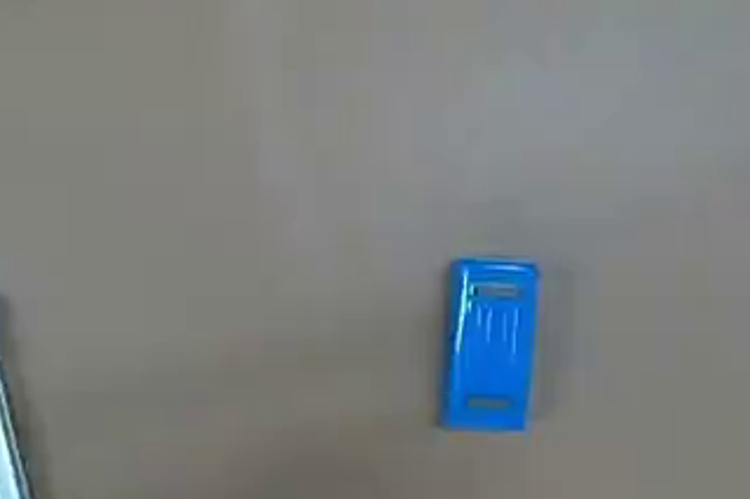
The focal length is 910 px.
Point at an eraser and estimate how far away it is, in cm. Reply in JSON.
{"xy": [488, 343], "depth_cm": 56.8}
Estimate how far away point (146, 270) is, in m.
0.606
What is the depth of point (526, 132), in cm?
59.2
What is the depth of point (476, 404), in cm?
57.3
